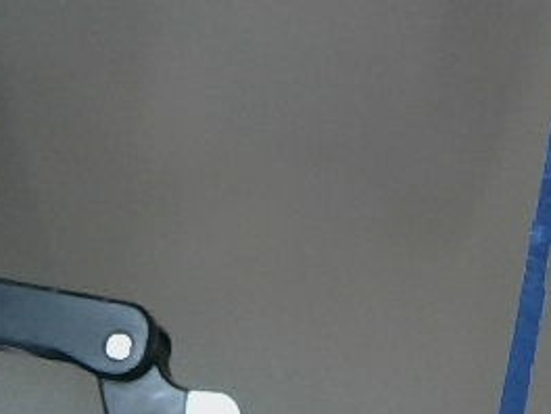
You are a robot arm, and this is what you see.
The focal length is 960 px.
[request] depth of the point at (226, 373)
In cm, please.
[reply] roughly 44.8cm
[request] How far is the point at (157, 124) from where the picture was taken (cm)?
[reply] roughly 44.7cm
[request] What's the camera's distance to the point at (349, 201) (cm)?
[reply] roughly 39.0cm
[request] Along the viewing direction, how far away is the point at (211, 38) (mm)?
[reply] roughly 418mm
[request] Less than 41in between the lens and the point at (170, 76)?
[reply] yes
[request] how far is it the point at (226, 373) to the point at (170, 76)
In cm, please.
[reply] roughly 13.8cm
